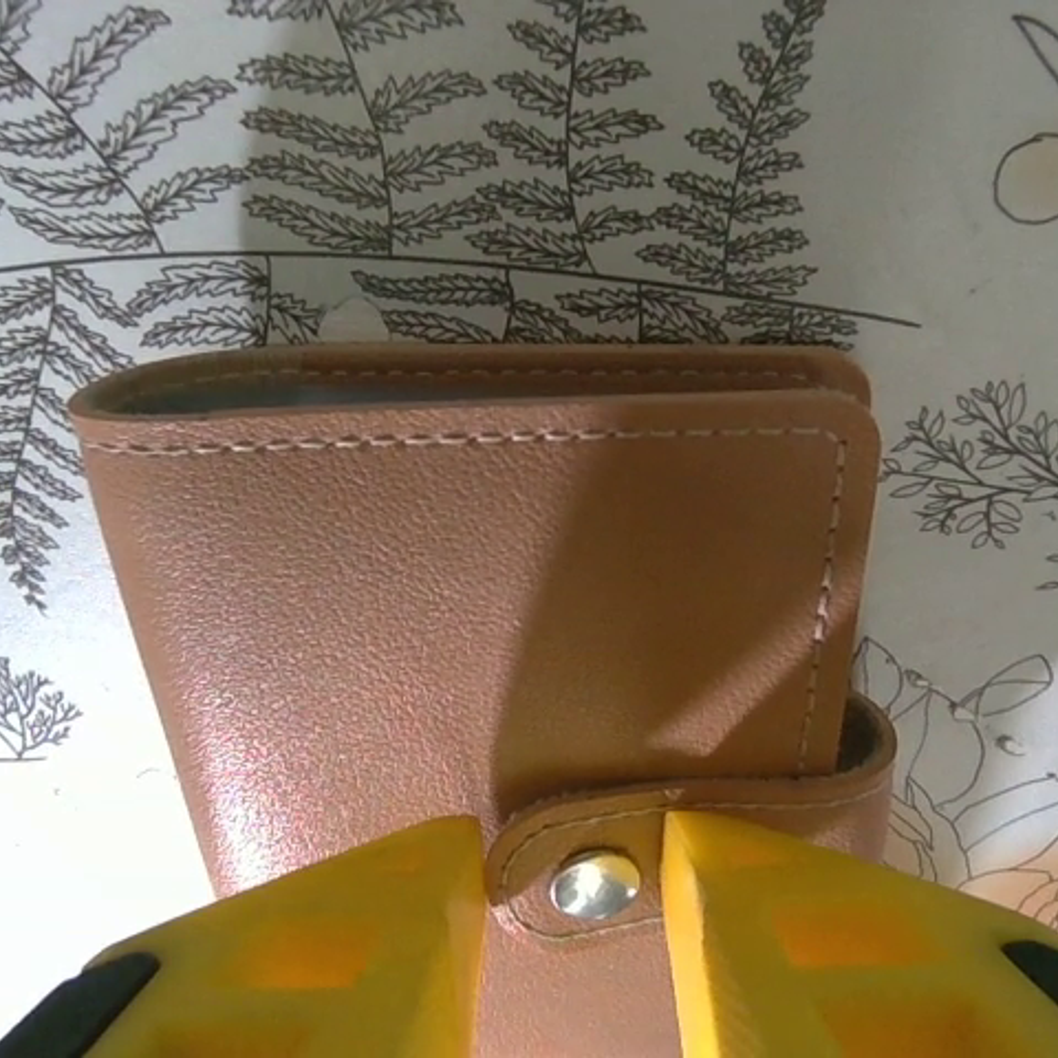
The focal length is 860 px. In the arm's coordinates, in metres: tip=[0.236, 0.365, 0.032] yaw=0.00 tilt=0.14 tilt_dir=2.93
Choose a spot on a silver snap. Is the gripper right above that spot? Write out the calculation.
Silver snap: at (594, 887)
Spot straight below the gripper: (577, 856)
Error right in the picture ≈ 0.002 m
Error up in the picture ≈ -0.001 m
Picture right, in the arm's axes = (cos(yaw), sin(yaw)) = (cos(0.00), sin(0.00)) = (1.000, 0.000)
Picture up, in the arm's axes = (-sin(yaw), cos(yaw)) = (0.000, 1.000)
Move = error right × picture right + error up × picture up = 0.002 × (1.000, 0.000) + (-0.001) × (0.000, 1.000) = (0.002, -0.001) m
New position = tip + move = (0.236, 0.365) + (0.002, -0.001) = (0.238, 0.364) m
Length of the move = √(0.002² + (-0.001)²) = 0.002 m
Lined up (within 0.02 m)? 0.002 < 0.02, so yes
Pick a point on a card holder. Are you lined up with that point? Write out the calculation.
Card holder: at (497, 596)
Spot straight below the gripper: (577, 856)
Error right in the picture ≈ -0.007 m
Error up in the picture ≈ 0.032 m
Picture right, in the arm's axes = (cos(yaw), sin(yaw)) = (cos(0.00), sin(0.00)) = (1.000, 0.000)
Picture up, in the arm's axes = (-sin(yaw), cos(yaw)) = (0.000, 1.000)
Move = error right × picture right + error up × picture up = -0.007 × (1.000, 0.000) + 0.032 × (0.000, 1.000) = (-0.007, 0.032) m
New position = tip + move = (0.236, 0.365) + (-0.007, 0.032) = (0.229, 0.397) m
Length of the move = √((-0.007)² + 0.032²) = 0.033 m
Lined up (within 0.02 m)? 0.033 ≥ 0.02, so no
